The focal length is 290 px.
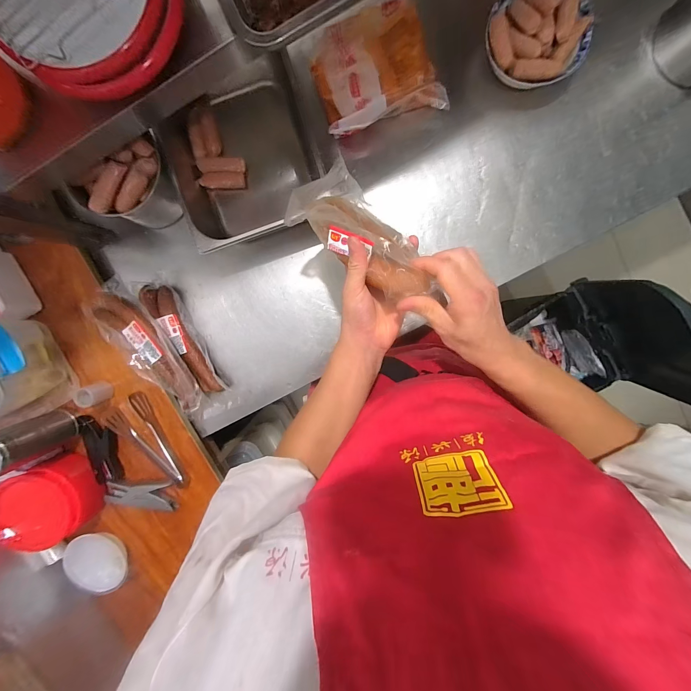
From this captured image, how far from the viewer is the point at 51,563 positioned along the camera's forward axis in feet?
2.040

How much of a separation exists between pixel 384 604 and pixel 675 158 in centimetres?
91.8

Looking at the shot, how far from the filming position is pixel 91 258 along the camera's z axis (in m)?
0.603

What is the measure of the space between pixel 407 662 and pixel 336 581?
0.054 m

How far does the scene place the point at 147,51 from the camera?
37.5 cm

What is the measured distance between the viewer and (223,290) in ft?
2.041

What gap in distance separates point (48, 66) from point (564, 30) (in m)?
0.758

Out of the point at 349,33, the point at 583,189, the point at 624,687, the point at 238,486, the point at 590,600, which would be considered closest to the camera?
the point at 624,687

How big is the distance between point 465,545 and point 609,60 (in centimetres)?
88.4

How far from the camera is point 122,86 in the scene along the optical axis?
0.382 meters

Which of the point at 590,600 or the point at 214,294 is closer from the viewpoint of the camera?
the point at 590,600

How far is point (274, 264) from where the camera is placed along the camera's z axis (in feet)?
2.035

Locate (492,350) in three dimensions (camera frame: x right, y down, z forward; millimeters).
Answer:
(160, 6, 319)

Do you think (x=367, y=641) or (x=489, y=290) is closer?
(x=367, y=641)

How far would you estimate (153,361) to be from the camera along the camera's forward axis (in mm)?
586

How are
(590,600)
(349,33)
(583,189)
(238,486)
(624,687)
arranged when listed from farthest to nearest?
(583,189)
(349,33)
(238,486)
(590,600)
(624,687)

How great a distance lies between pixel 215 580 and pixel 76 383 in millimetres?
620

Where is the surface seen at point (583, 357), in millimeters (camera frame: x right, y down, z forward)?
(847, 42, 1045)

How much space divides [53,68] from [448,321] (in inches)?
21.05

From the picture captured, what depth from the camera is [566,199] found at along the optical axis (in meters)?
0.593

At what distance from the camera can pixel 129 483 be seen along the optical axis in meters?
0.630

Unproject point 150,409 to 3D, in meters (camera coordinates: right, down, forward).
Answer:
(-0.410, 0.134, 0.616)
